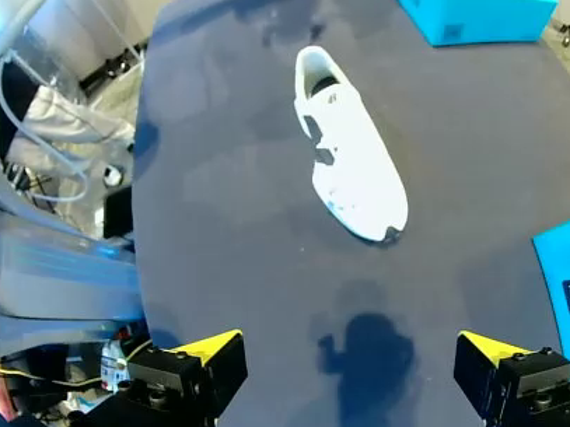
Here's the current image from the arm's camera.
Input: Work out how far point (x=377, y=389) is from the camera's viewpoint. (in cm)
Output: 33.8
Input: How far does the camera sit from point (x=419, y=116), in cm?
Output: 42.9
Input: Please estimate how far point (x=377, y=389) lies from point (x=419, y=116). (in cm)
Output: 42.7
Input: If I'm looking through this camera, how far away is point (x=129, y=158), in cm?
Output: 163.8
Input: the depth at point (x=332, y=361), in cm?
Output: 36.5
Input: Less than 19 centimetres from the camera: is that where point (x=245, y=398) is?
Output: no
